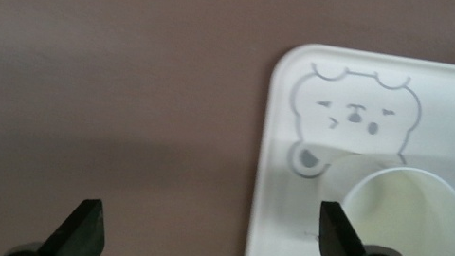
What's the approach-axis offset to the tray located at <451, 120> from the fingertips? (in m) 0.127 metres.
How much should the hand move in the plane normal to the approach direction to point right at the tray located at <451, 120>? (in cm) Right: 18.2 centimetres; up: 2.0 centimetres.
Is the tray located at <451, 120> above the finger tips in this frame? Yes.
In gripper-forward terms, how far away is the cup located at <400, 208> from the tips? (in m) 0.122 metres.
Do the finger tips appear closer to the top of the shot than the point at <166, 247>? Yes.
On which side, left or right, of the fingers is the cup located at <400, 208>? Right.
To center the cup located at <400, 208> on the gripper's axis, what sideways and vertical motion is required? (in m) Right: 0.142 metres; down: 0.049 metres.
